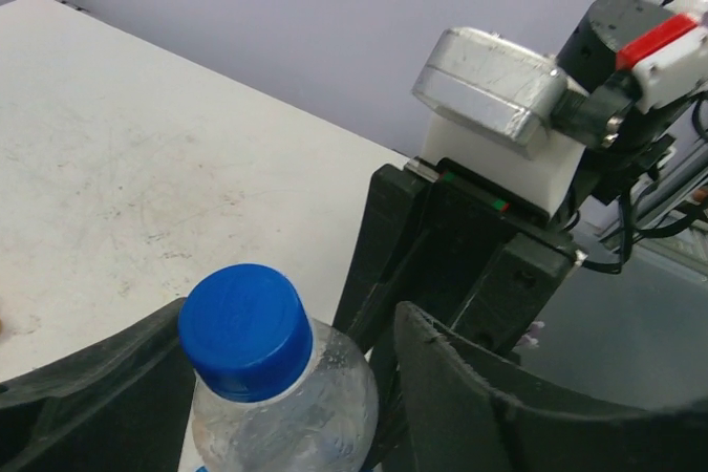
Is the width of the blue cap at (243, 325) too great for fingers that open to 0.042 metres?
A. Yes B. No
B

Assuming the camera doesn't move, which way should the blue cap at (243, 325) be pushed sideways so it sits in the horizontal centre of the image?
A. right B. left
A

